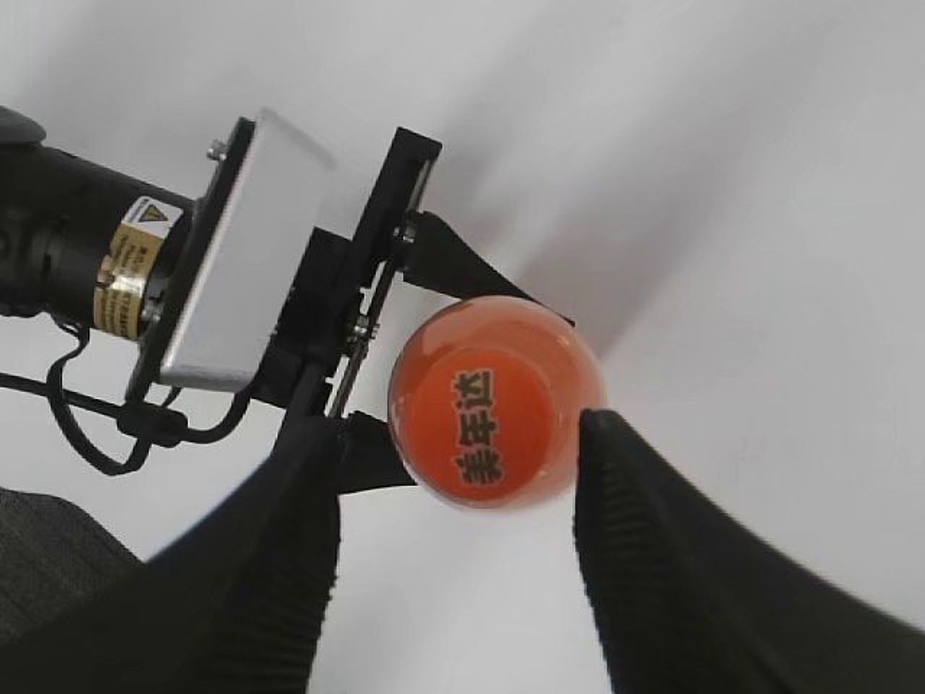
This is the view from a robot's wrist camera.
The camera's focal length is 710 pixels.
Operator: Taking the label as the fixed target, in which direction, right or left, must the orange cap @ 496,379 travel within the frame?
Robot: left
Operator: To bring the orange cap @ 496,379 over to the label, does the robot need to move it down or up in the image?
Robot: up
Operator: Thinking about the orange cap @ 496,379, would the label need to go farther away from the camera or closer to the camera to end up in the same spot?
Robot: closer
